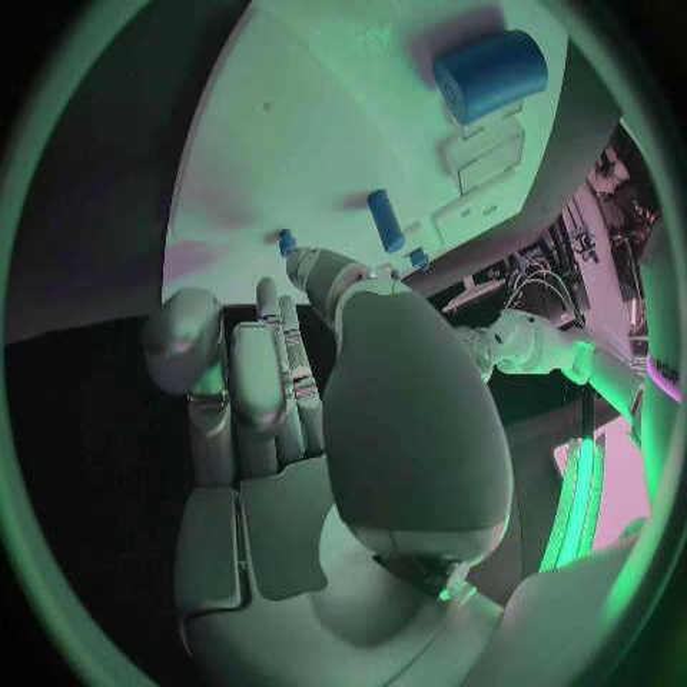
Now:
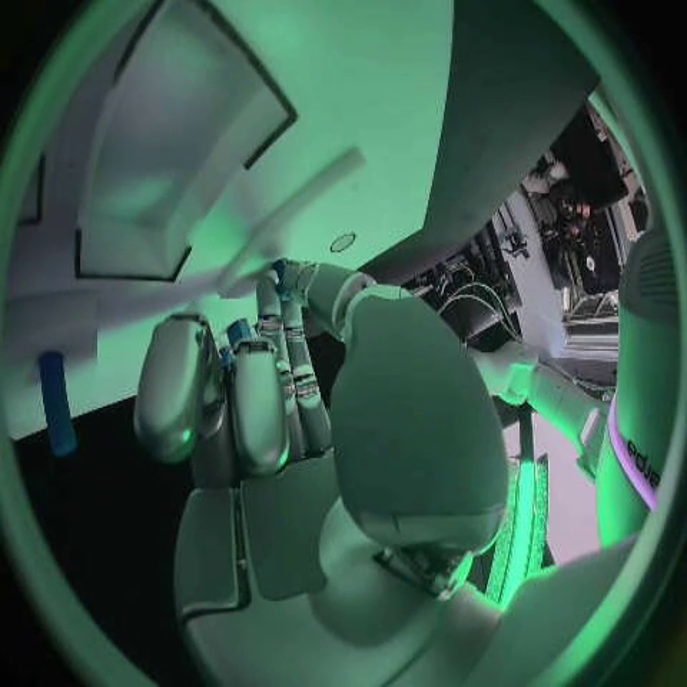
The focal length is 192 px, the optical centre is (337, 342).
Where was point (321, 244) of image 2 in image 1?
[480, 209]
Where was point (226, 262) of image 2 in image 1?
[450, 202]
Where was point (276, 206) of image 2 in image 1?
[482, 184]
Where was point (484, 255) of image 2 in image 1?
[558, 251]
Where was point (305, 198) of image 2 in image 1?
[490, 184]
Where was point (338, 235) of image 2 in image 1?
[488, 206]
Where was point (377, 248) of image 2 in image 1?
[493, 222]
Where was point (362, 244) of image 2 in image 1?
[491, 216]
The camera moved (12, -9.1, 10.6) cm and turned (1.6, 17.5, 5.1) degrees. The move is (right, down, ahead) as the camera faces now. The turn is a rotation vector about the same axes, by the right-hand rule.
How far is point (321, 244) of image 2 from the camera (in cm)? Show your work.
In image 1: (480, 209)
Lens distortion: too large to triangulate
Estimated depth ≈ 12.9 cm
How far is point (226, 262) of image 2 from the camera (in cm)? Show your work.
In image 1: (450, 202)
Lens distortion: too large to triangulate
Estimated depth ≈ 9.5 cm
